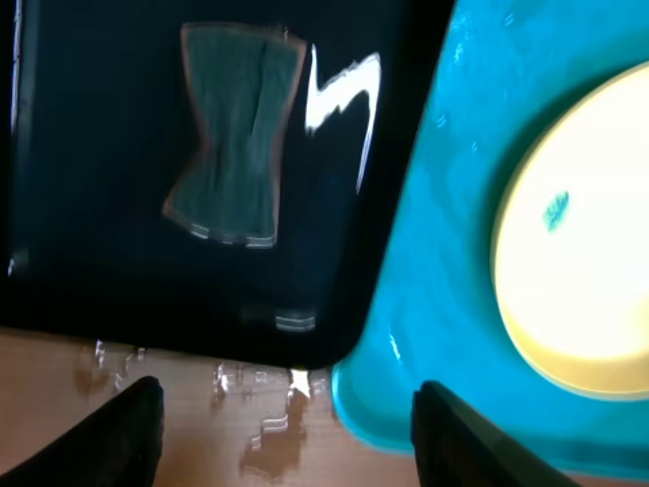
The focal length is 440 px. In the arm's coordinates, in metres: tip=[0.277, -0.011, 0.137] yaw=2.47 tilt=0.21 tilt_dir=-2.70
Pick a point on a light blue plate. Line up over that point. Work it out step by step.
Light blue plate: at (533, 53)
Going straight down, the gripper lands at: (263, 240)
Offset right in the image ≈ 0.134 m
Offset up in the image ≈ 0.093 m
Image right, in the arm's axes = (cos(yaw), sin(yaw)) = (cos(2.47), sin(2.47)) = (-0.783, 0.622)
Image up, in the arm's axes = (-sin(yaw), cos(yaw)) = (-0.622, -0.783)
Move = offset right * image right + offset up * image up = 0.134 * (-0.783, 0.622) + 0.093 * (-0.622, -0.783) = (-0.163, 0.011) m
Target = tip + move = (0.277, -0.011) + (-0.163, 0.011) = (0.114, 0.000) m
Length of the move = sqrt((-0.163)^2 + 0.011^2) = 0.163 m
Lined up to begin with (within 0.02 m)? 0.163 >= 0.02, so no
